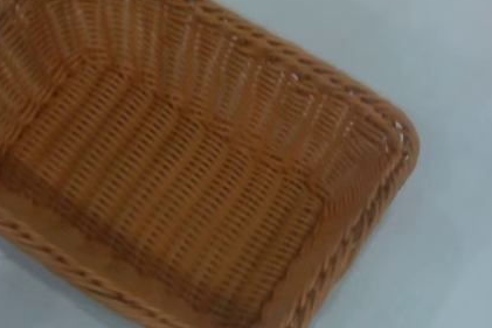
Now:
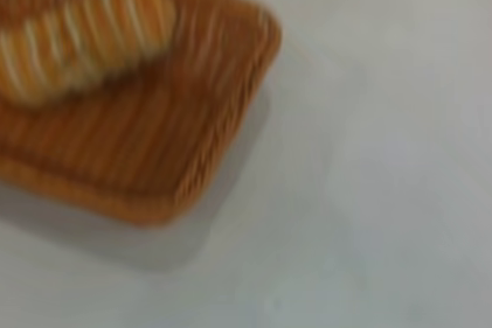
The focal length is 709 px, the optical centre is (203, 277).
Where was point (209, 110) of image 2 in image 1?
[320, 210]
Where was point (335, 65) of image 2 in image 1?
[473, 167]
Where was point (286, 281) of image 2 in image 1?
out of view
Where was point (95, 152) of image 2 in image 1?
[188, 245]
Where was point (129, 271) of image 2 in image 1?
out of view
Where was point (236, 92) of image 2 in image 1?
[354, 221]
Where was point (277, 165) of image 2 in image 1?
[389, 280]
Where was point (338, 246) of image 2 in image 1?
out of view
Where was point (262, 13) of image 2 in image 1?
[397, 125]
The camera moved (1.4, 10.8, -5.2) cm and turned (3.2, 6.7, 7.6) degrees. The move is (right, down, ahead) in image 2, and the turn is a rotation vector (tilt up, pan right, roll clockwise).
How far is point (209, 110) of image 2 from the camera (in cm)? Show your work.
Match in image 1: (320, 210)
Lens distortion: small
With the camera's turn undone = (320, 210) rotated by (-3.2, -6.7, -7.6) degrees = (229, 241)
Disparity in y = 241 - 110 = 131 px
Pixels from centre = 241 - 277 = -36 px
Depth = (focal length * move down - pixels from centre * move ahead) / disparity = (709 * 10.8 - (-36) * (-5.2)) / 131 = (7657.2 - 187.2) / 131 = 7470 / 131 = 57.0 cm
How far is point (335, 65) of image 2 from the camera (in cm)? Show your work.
Match in image 1: (473, 167)
Lens distortion: small
With the camera's turn undone = (473, 167) rotated by (-3.2, -6.7, -7.6) degrees = (367, 182)
Disparity in y = 182 - 65 = 117 px
Pixels from centre = 182 - 277 = -95 px
Depth = (focal length * move down - pixels from centre * move ahead) / disparity = (709 * 10.8 - (-95) * (-5.2)) / 117 = (7657.2 - 494) / 117 = 7163.2 / 117 = 61.2 cm
